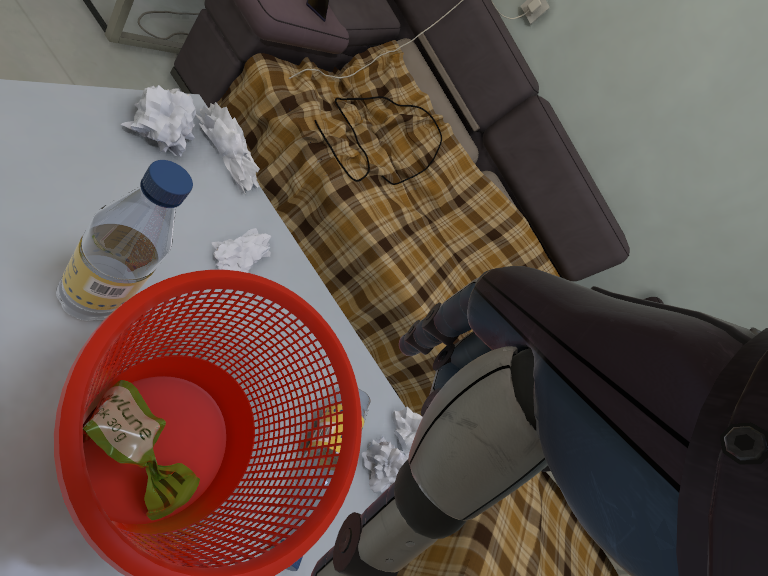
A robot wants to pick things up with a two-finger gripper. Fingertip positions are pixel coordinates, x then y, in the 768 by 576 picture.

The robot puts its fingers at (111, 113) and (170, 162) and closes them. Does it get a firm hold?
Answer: No

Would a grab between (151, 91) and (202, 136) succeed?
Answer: Yes

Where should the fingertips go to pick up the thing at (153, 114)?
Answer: [[132, 101], [198, 133]]

